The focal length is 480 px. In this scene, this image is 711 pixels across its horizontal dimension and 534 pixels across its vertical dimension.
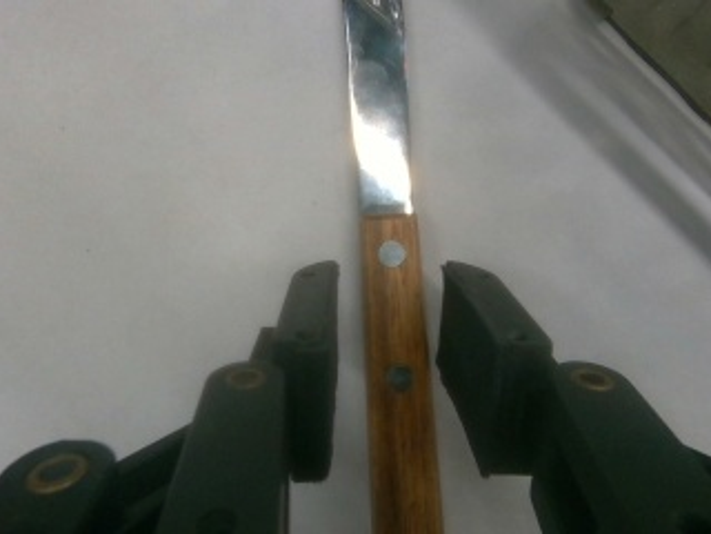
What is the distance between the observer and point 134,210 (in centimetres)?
12.3

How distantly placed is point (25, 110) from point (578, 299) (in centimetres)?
15.1

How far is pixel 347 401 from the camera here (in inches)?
4.65

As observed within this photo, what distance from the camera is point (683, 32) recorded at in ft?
0.360

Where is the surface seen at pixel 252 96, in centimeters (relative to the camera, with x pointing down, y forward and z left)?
(-4.4, 12.5, 2.7)

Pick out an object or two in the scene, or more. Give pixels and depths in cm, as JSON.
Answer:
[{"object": "knife", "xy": [381, 134], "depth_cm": 12.2}]

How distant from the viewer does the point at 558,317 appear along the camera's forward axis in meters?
0.120

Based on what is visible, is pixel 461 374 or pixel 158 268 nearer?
pixel 461 374

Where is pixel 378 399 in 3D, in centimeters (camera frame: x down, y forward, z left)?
(3.0, 10.8, -0.5)

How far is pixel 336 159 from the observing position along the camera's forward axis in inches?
4.87

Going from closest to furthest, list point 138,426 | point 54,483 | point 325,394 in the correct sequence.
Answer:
point 54,483 < point 325,394 < point 138,426

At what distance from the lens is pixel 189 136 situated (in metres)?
0.124

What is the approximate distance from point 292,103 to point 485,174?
5.3cm

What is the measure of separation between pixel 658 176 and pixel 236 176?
0.107 m

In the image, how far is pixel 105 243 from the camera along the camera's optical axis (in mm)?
122

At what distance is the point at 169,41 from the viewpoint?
0.415 feet

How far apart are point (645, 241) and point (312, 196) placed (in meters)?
0.084

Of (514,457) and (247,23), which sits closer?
(514,457)
